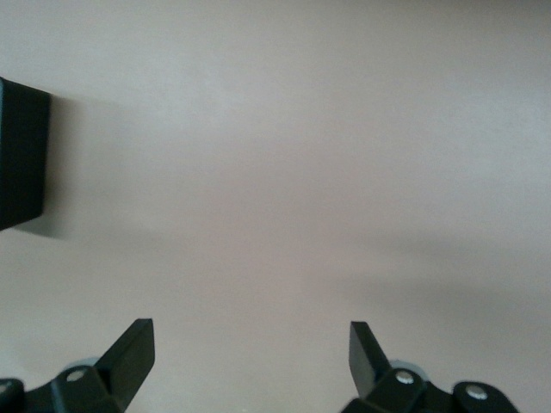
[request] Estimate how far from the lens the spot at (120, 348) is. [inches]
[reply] About 4.8 in from the camera.
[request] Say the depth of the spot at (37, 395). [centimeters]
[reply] Roughly 10.3 cm from the viewpoint.
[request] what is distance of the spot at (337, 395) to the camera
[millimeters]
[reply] About 601 mm.
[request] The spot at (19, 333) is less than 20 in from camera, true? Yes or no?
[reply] no
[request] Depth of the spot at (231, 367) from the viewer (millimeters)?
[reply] It's roughly 615 mm from the lens.
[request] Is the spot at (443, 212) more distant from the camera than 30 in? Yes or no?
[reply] no
